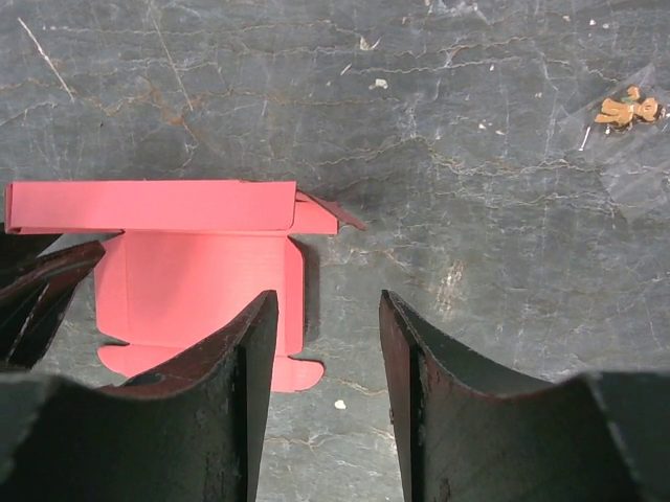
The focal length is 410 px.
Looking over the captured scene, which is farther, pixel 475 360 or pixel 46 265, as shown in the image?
pixel 46 265

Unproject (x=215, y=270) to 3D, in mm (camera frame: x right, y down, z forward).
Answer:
(-78, 12, 271)

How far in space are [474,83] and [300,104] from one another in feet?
0.338

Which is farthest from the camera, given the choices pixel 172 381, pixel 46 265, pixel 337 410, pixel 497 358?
pixel 337 410

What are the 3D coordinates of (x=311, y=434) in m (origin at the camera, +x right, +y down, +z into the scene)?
(-0.015, 0.122, 0.272)

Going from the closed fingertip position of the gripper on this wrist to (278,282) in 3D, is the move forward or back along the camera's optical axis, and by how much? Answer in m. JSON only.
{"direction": "forward", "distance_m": 0.115}

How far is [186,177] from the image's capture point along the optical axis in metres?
0.270

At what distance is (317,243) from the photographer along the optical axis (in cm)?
25.9

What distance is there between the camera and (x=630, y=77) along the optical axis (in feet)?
0.721

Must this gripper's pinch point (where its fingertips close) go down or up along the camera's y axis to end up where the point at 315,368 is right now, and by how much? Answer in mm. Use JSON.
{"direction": "down", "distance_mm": 58}

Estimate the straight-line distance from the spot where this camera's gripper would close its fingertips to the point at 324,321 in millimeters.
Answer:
117

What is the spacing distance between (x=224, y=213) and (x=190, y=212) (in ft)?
0.055

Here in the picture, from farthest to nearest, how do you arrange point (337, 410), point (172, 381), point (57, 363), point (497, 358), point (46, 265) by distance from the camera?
point (57, 363) > point (337, 410) > point (497, 358) > point (46, 265) > point (172, 381)

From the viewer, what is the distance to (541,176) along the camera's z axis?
0.233 metres

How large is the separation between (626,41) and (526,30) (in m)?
0.052

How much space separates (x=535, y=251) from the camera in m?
0.237

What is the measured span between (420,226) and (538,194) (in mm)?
69

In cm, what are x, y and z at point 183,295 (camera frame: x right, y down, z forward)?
(-10.1, 3.0, 27.7)

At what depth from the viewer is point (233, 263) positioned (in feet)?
0.881

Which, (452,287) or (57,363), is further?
(57,363)

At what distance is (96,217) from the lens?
0.624 feet

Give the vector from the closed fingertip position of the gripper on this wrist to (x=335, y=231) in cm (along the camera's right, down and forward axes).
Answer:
(0.4, -3.1, 10.4)

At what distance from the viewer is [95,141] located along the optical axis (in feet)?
0.916

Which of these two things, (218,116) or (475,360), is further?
(218,116)

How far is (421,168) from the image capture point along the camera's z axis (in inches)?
9.59

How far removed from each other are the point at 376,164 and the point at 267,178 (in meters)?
0.069
